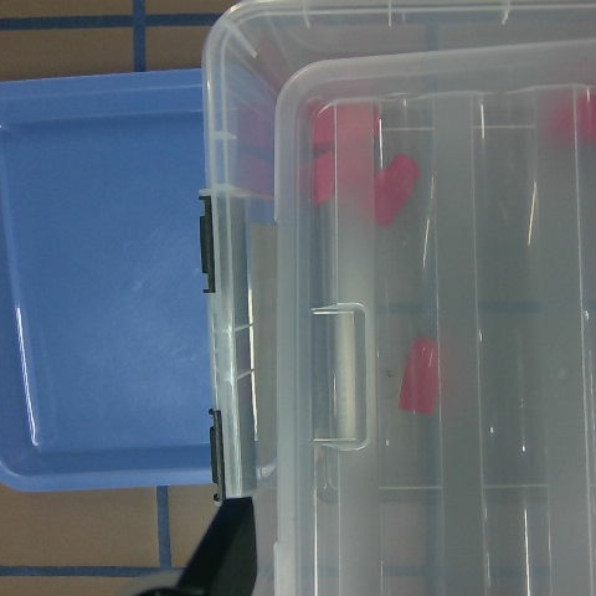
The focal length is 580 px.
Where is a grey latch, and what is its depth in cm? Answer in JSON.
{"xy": [206, 250], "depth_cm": 31.7}
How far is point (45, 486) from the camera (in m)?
0.48
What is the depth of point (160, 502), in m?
0.51
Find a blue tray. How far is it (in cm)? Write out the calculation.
Location: (93, 273)
Opposite edges: (86, 77), (98, 487)
Size in the image = √((98 − 86)² + (487 − 77)²) = 410 px
Actual size ≈ 33.5 cm
Depth = focal length × actual size / size in the image = 580 × 33.5 / 410 = 47.4 cm
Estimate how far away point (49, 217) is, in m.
0.48
